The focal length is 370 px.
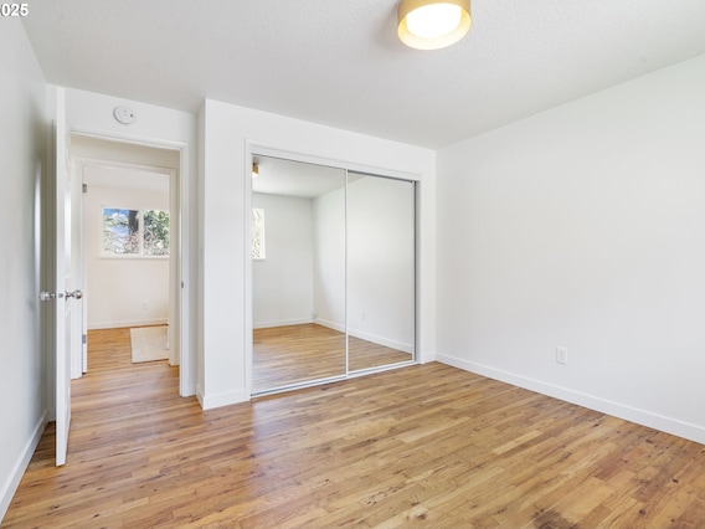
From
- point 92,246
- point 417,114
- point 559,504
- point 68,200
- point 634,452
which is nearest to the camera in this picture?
point 559,504

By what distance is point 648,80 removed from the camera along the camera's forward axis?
2418 millimetres

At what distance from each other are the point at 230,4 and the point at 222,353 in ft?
7.67

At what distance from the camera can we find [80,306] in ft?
12.6

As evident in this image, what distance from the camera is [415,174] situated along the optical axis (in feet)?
13.3

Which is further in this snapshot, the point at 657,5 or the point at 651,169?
the point at 651,169

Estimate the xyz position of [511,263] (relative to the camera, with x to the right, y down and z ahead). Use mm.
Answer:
(1487, -6, 3333)

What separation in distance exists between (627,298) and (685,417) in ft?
2.66

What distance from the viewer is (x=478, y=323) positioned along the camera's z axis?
3.66m

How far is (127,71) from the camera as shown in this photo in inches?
98.9

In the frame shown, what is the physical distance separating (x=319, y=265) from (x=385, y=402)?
148 cm

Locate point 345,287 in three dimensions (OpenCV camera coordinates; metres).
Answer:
(-0.06, 0.24, 3.76)

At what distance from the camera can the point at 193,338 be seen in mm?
3203

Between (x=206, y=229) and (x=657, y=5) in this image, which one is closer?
(x=657, y=5)

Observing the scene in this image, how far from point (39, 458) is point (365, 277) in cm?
280

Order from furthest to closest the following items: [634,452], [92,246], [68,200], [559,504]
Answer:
[92,246] → [68,200] → [634,452] → [559,504]

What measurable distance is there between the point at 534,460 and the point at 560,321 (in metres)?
1.31

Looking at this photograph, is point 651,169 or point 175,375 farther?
point 175,375

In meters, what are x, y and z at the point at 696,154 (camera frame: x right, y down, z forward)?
(2.18, -0.70, 2.22)

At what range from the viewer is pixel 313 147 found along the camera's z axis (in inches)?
133

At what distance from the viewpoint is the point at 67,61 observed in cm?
241

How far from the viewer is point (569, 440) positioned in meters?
2.28

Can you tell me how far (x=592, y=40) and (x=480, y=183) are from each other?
65.6 inches
